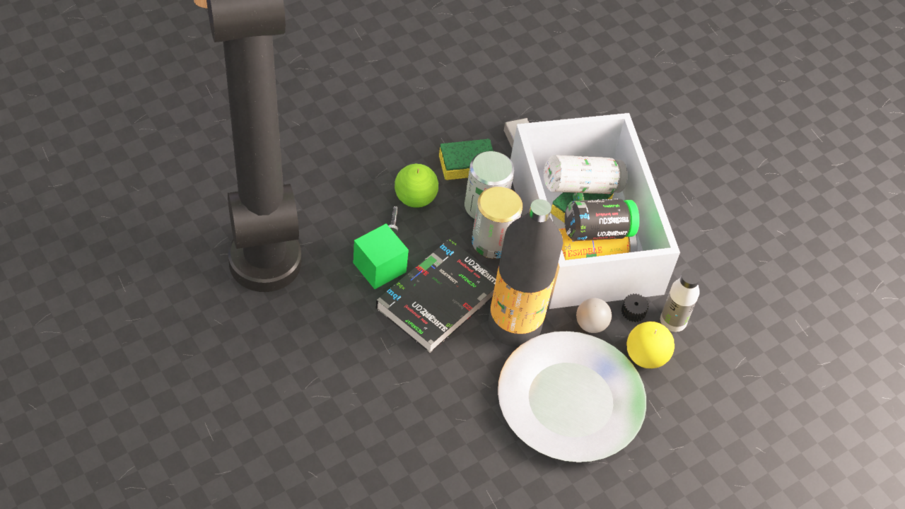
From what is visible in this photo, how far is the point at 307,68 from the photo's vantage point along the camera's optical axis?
8.232ft

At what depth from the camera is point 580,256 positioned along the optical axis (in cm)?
223.2

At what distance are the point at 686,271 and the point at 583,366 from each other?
0.733 feet

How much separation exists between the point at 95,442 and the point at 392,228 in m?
0.600

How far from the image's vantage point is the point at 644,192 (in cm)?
228.3

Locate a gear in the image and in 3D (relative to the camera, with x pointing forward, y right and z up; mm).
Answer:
[635, 307], at (2227, 299, -87)

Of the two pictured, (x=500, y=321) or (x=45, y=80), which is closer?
(x=500, y=321)

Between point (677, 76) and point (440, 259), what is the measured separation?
0.654m

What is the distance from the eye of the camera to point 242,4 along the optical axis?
6.060 feet

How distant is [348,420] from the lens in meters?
2.088

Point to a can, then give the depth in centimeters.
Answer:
(494,220), 220.4 centimeters

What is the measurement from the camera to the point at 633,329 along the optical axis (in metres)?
2.172

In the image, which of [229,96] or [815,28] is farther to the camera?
[815,28]

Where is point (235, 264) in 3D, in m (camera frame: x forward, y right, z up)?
(2.198, -0.351, -0.015)

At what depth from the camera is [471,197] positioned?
7.534ft

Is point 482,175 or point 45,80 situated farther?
point 45,80

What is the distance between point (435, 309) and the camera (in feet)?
7.185

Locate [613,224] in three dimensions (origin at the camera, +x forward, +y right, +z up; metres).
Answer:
(2.186, 0.258, 0.048)

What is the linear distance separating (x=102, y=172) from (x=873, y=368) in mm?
1333
